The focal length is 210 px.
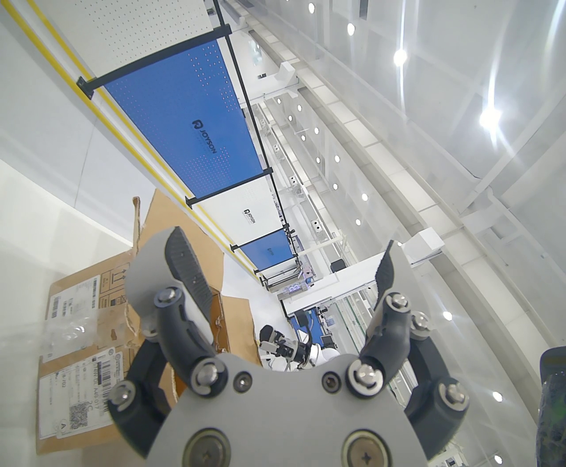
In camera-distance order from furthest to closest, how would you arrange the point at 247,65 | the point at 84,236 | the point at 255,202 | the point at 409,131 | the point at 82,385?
the point at 247,65, the point at 409,131, the point at 255,202, the point at 84,236, the point at 82,385

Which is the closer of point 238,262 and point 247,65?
point 238,262

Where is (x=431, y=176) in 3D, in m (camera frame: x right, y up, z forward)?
(3.357, 1.330, 4.819)

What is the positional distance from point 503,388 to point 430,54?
22.874ft

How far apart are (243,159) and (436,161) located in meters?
4.41

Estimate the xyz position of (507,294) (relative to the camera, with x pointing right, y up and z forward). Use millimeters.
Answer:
(4452, -1233, 3934)

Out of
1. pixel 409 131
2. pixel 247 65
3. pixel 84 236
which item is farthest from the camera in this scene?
pixel 247 65

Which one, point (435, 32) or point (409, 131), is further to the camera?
point (409, 131)

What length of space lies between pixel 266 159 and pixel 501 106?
3.79 m

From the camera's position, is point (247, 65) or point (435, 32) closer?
point (435, 32)

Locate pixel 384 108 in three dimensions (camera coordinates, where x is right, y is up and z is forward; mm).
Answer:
(2463, 3184, 5251)

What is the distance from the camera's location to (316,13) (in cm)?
594.2

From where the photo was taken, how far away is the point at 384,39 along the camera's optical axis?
438.2 centimetres

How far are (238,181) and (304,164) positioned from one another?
638.0cm

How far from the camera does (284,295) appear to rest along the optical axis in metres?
5.82

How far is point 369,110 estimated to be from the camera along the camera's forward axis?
225.75 inches

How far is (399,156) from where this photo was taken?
17.825 ft

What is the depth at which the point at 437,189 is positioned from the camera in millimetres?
4808

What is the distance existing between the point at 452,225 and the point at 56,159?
6.13 meters

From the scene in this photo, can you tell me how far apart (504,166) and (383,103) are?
10.294 ft

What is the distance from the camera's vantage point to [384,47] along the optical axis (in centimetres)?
448.6

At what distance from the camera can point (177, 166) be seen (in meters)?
2.25

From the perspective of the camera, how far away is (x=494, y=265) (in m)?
4.16
